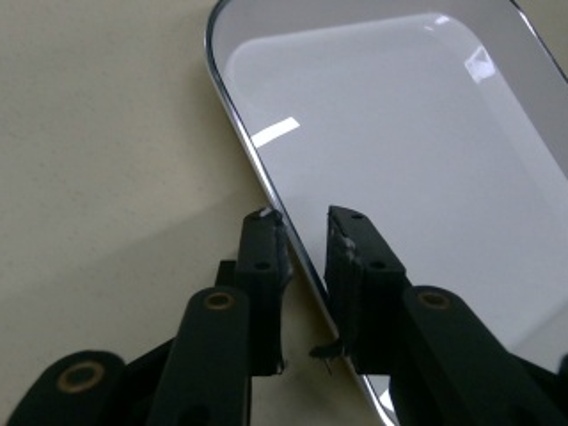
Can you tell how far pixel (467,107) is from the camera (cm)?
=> 18.5
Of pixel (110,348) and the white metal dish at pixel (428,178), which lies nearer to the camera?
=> pixel (110,348)
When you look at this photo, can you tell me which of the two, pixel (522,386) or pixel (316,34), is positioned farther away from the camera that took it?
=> pixel (316,34)
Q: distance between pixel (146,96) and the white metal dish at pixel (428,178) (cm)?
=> 11.6
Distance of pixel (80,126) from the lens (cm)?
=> 11.2
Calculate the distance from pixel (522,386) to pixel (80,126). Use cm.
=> 12.0
